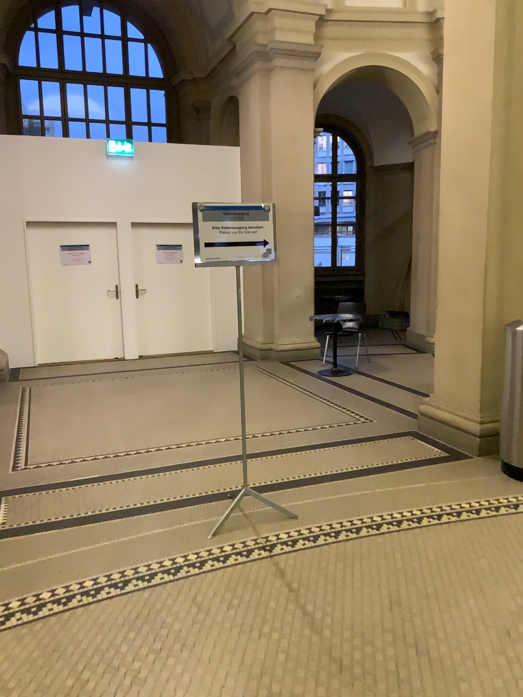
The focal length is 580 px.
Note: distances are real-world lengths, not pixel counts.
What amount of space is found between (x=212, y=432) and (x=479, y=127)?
3049mm

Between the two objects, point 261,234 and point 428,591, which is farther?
point 261,234

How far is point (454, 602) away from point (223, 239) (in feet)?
6.62

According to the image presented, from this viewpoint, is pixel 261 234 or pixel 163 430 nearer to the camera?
pixel 261 234

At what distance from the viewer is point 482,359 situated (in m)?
4.22

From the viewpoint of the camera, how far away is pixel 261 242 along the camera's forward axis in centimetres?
312

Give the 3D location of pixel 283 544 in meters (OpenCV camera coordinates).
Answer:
(0.12, 1.03, 2.93)

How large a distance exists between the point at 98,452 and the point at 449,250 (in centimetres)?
305

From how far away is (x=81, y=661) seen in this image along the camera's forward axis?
210cm

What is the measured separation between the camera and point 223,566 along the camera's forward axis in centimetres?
274

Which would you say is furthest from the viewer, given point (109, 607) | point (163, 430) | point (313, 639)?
point (163, 430)

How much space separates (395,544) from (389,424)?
79.1 inches

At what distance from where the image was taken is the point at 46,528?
3.15 meters

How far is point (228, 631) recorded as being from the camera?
2.26m

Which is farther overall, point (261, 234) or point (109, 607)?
point (261, 234)

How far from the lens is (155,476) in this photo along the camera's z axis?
389 centimetres

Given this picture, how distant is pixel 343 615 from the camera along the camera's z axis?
235cm

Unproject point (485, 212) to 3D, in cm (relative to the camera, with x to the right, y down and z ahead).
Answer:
(157, -90, 404)

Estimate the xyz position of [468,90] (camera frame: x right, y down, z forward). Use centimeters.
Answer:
(148, -178, 411)

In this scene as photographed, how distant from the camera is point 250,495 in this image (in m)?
3.54

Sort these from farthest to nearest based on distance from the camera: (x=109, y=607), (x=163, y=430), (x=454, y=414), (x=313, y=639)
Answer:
(x=163, y=430) → (x=454, y=414) → (x=109, y=607) → (x=313, y=639)

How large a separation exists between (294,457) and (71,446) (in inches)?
68.6

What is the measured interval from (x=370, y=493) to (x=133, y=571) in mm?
1525
